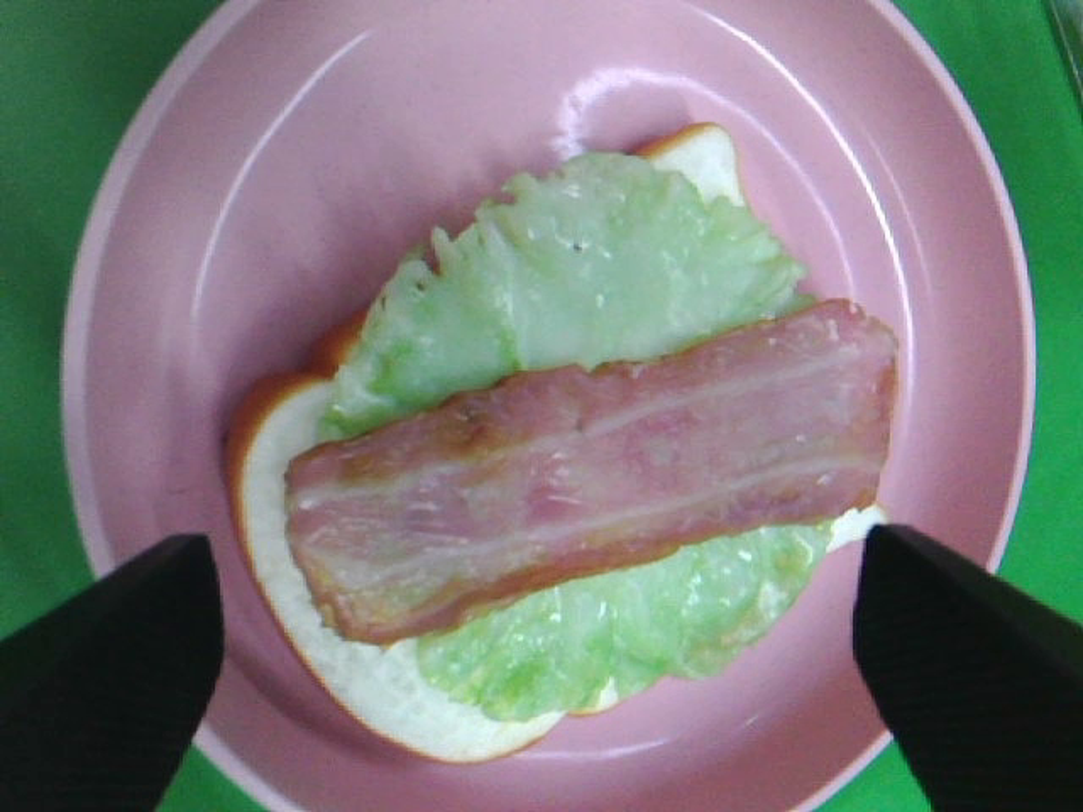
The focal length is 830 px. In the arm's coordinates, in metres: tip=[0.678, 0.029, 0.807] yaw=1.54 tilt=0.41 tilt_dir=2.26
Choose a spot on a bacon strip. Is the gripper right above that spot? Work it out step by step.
Bacon strip: at (547, 477)
Where the gripper would land: (462, 507)
Offset right in the image ≈ 0.018 m
Offset up in the image ≈ 0.005 m
Image right, in the arm's axes = (cos(yaw), sin(yaw)) = (cos(1.54), sin(1.54)) = (0.031, 1.000)
Image up, in the arm's axes = (-sin(yaw), cos(yaw)) = (-1.000, 0.031)
Move = offset right × image right + offset up × image up = 0.018 × (0.031, 1.000) + 0.005 × (-1.000, 0.031) = (-0.004, 0.018) m
Target = tip + move = (0.678, 0.029) + (-0.004, 0.018) = (0.674, 0.047) m
Distance to move = √((-0.004)² + 0.018²) = 0.018 m
Lined up (within 0.02 m)? 0.018 < 0.02, so yes
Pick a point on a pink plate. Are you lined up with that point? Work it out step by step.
Pink plate: at (310, 134)
Where the gripper would land: (462, 507)
Offset right in the image ≈ -0.026 m
Offset up in the image ≈ 0.072 m
Image right, in the arm's axes = (cos(yaw), sin(yaw)) = (cos(1.54), sin(1.54)) = (0.031, 1.000)
Image up, in the arm's axes = (-sin(yaw), cos(yaw)) = (-1.000, 0.031)
Move = offset right × image right + offset up × image up = -0.026 × (0.031, 1.000) + 0.072 × (-1.000, 0.031) = (-0.073, -0.024) m
Target = tip + move = (0.678, 0.029) + (-0.073, -0.024) = (0.605, 0.005) m
Distance to move = √((-0.073)² + (-0.024)²) = 0.077 m
Lined up (within 0.02 m)? 0.077 ≥ 0.02, so no
